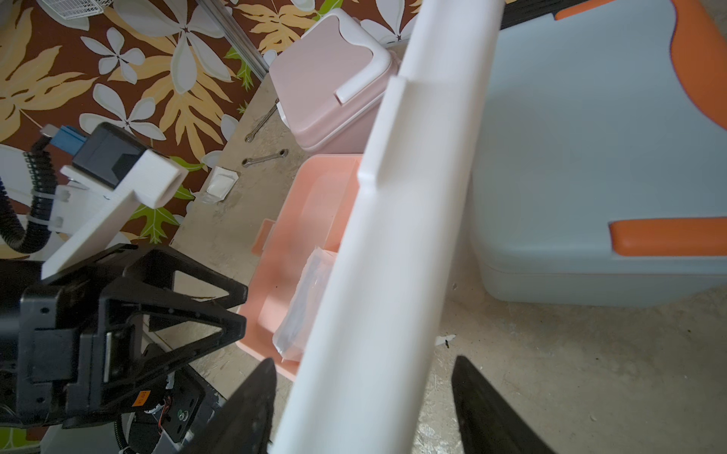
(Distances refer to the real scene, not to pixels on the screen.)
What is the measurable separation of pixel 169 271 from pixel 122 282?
0.223 feet

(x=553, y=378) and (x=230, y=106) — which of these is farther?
(x=230, y=106)

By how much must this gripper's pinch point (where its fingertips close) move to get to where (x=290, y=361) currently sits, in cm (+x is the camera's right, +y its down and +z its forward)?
(-6.7, 6.8, 14.4)

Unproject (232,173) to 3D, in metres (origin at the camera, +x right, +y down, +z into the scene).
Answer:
(-0.321, -0.124, 0.638)

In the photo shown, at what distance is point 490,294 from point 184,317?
0.956 ft

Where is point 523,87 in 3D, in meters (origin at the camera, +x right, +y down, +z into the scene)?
(0.130, -0.104, 0.204)

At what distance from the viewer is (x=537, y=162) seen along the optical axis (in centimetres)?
17.6

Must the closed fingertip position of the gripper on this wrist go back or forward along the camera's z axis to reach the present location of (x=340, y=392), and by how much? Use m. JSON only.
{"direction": "back", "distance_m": 0.043}

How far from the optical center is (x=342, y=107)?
31.1 centimetres

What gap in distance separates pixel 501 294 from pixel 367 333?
0.856 ft

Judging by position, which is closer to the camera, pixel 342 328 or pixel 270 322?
pixel 342 328

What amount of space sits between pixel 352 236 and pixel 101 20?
0.820 m

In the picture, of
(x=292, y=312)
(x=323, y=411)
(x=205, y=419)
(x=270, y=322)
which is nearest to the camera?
(x=323, y=411)

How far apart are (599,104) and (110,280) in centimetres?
33.7

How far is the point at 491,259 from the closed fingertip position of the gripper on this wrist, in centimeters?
12.6

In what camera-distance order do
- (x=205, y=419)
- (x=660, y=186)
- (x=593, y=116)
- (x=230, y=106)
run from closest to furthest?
1. (x=660, y=186)
2. (x=593, y=116)
3. (x=205, y=419)
4. (x=230, y=106)

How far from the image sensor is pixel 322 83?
1.094 feet

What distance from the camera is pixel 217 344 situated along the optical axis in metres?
0.178

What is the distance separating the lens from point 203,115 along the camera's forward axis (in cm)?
72.3

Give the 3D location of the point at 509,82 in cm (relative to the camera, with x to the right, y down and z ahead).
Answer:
(12.3, -11.1, 21.1)

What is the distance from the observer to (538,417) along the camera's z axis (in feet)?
0.785

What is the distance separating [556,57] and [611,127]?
76 millimetres

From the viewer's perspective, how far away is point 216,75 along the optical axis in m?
0.736

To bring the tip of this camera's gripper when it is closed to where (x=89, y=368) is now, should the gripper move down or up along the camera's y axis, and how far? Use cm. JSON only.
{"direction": "down", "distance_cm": 2.1}

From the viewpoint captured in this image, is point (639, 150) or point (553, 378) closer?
point (639, 150)

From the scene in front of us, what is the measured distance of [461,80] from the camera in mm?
73

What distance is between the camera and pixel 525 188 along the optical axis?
0.173 m
